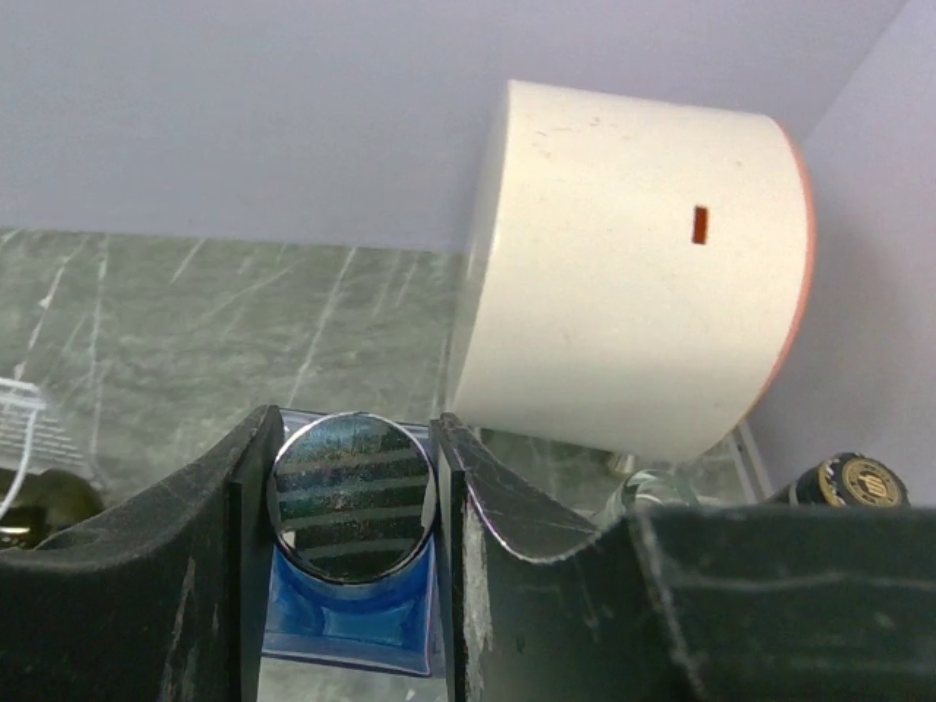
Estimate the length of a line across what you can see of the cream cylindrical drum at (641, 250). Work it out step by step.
Actual size ≈ 21.9 cm
Edges: (606, 448), (667, 104)
Apparent size = sqrt((667 - 606)^2 + (448 - 104)^2) = 349 px
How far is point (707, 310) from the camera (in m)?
0.34
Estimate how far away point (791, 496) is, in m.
0.23
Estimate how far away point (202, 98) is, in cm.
51.8
